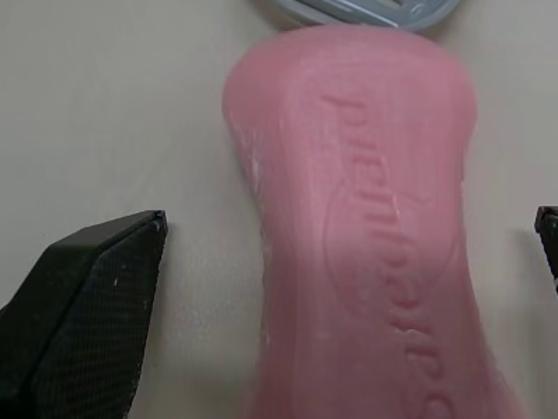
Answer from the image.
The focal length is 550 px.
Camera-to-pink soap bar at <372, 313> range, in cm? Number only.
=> 8.0
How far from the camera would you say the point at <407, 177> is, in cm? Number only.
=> 8.8
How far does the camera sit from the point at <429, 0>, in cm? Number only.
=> 12.2
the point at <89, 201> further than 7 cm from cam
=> yep
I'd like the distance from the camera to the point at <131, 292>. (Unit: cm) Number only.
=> 8.3
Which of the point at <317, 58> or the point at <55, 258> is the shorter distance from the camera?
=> point at <55, 258>
